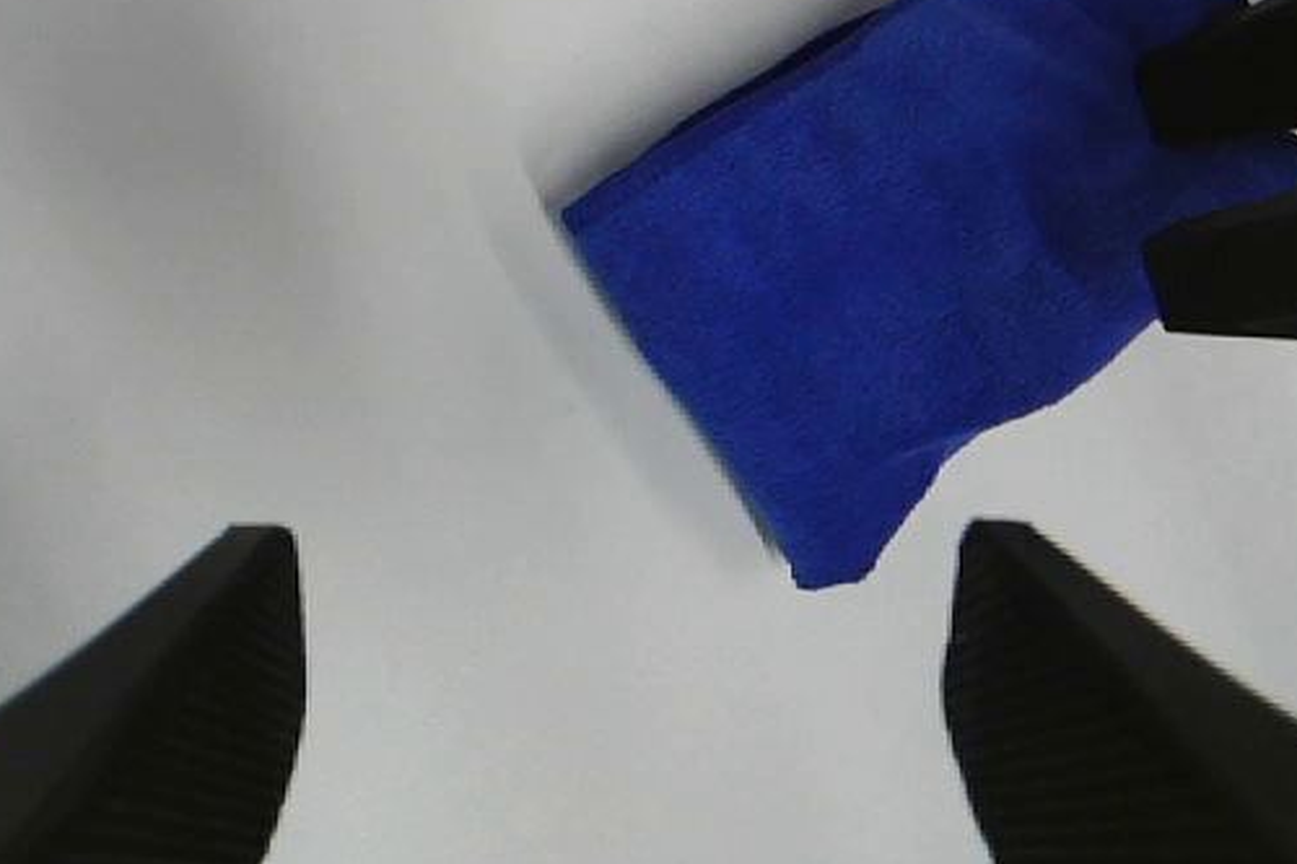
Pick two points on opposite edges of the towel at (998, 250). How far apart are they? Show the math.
True size ≈ 10.2 cm
Endpoints: (846, 27), (1087, 380)
Size in the image = √((1087 − 846)² + (380 − 27)²) = 427 px
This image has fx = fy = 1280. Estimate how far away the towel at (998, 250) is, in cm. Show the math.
Depth = focal length × true size ÷ size in the image = 1280 × 10.2 ÷ 427 = 30.6 cm
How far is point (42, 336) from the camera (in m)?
0.255
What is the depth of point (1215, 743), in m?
0.081
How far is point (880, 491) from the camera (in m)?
0.302
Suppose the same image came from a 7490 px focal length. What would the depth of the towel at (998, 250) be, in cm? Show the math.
Depth = focal length × true size ÷ size in the image = 7490 × 10.2 ÷ 427 = 178.9 cm
